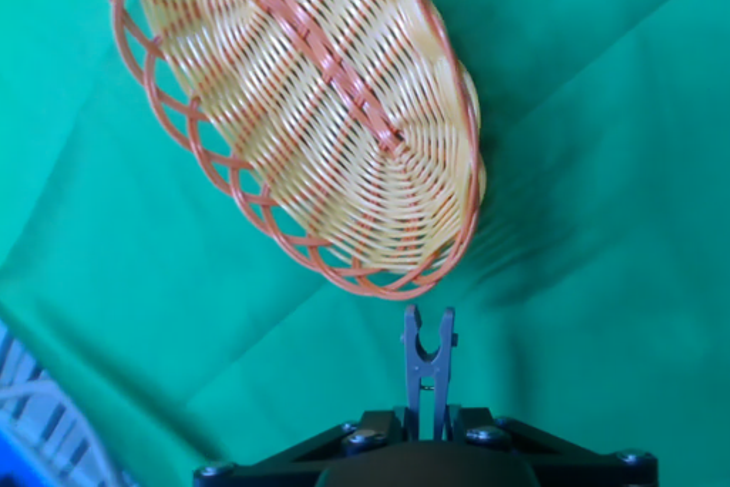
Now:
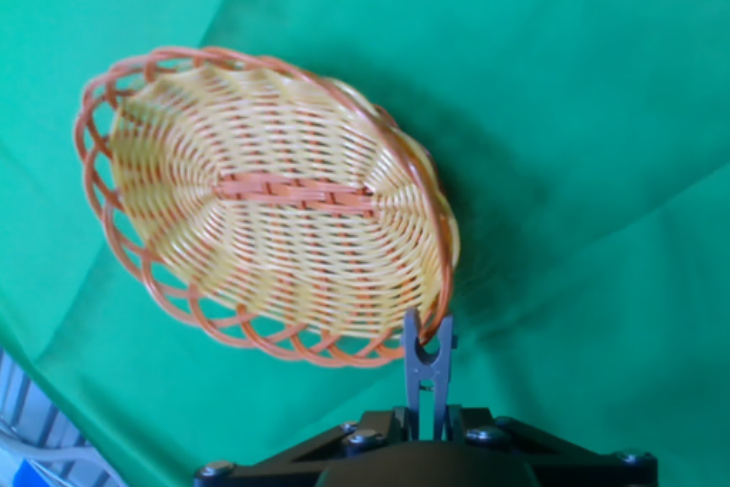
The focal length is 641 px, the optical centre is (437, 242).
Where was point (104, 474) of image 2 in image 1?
[60, 408]
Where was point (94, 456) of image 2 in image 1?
[50, 388]
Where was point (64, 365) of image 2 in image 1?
[21, 284]
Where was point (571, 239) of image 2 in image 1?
[546, 78]
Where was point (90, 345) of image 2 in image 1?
[49, 260]
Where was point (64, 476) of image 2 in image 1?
[17, 415]
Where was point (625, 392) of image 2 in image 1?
[595, 248]
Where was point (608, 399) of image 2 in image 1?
[578, 258]
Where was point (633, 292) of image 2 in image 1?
[607, 131]
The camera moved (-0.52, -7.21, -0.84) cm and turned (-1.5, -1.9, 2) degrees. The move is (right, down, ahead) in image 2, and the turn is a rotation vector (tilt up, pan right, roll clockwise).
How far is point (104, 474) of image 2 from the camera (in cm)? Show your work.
In image 1: (60, 408)
Lens distortion: small
Corrected for the turn = (60, 408) rotated by (1.5, 1.9, -2) degrees = (96, 400)
Shift in y = 400 − 474 = -74 px
Pixels from centre = 400 − 242 = 158 px
Depth = (focal length × move down − pixels from centre × move ahead) / shift = (641 × (-7.21) − 158 × (-0.84)) / (-74) = (-4621.61 − (-132.72)) / (-74) = -4488.89 / (-74) = 60.7 cm
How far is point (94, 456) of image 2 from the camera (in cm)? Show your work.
In image 1: (50, 388)
Lens distortion: small
Corrected for the turn = (50, 388) rotated by (1.5, 1.9, -2) degrees = (85, 381)
Shift in y = 381 − 456 = -75 px
Pixels from centre = 381 − 242 = 139 px
Depth = (focal length × move down − pixels from centre × move ahead) / shift = (641 × (-7.21) − 139 × (-0.84)) / (-75) = (-4621.61 − (-116.76)) / (-75) = -4504.85 / (-75) = 60.1 cm
